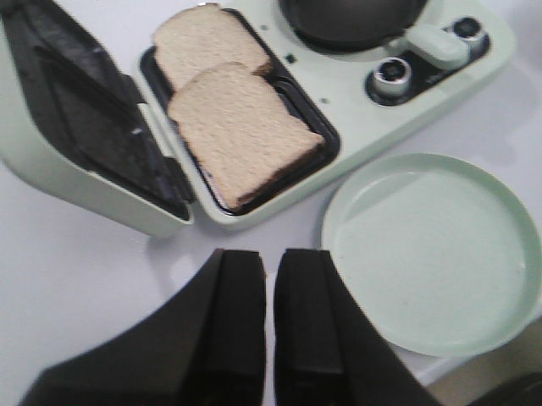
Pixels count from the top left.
<question>I'd like the distance from the camera to the surface at (215, 363). Use metres. Reply in plain English.</question>
<answer>Estimated at 0.072 m.</answer>
<question>Is it more than 0.7 m from the camera to the surface at (528, 212)? (Y/N)</question>
<answer>N.</answer>
<question>need distance the surface at (158, 320) to the surface at (528, 212)
Use metres. Reply in plain English.</question>
<answer>Close to 0.376 m.</answer>
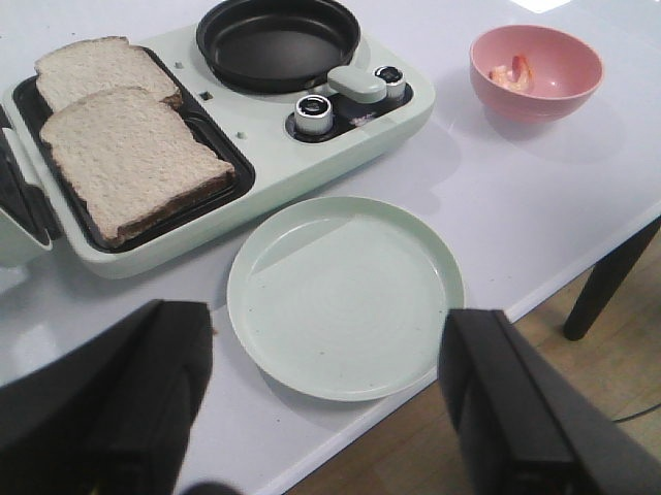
<question>I'd like the distance from the camera to the surface at (422, 31). Use metres. Reply in plain English.</question>
<answer>Estimated at 0.664 m.</answer>
<question>Is it more than 0.9 m from the camera to the surface at (38, 259)? (Y/N)</question>
<answer>N.</answer>
<question>need distance the surface at (422, 31) to the surface at (38, 259)
Use metres. Reply in plain English.</question>
<answer>Close to 0.517 m.</answer>
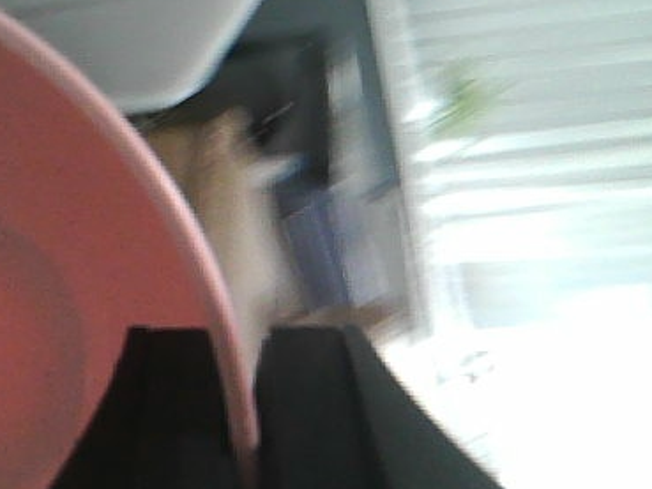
<question>I'd like the distance from the camera to the surface at (15, 233). Use metres. Reply in plain English.</question>
<answer>Estimated at 0.163 m.</answer>
<question>Is it more than 0.05 m from the camera to the surface at (140, 399)? (Y/N)</question>
<answer>Y.</answer>
<question>need distance the surface at (451, 452) to the surface at (244, 473)
Use metres. Reply in plain English.</question>
<answer>Close to 0.022 m.</answer>
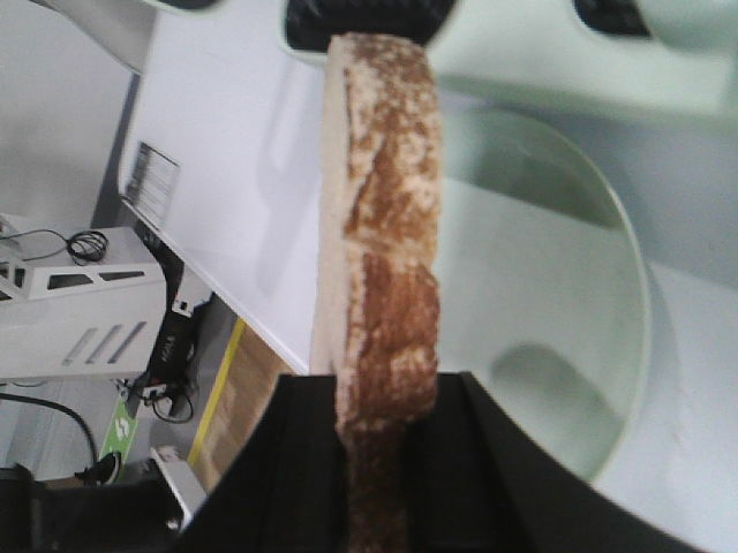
<question>I'd like the distance from the camera to the surface at (624, 32). Use metres. Reply in plain English.</question>
<answer>Estimated at 0.165 m.</answer>
<question>Is it more than 0.4 m from the camera to the surface at (668, 430)? (Y/N)</question>
<answer>N.</answer>
<question>need distance the surface at (668, 430) to the surface at (624, 32)
Use metres. Reply in plain English.</question>
<answer>Close to 0.132 m.</answer>
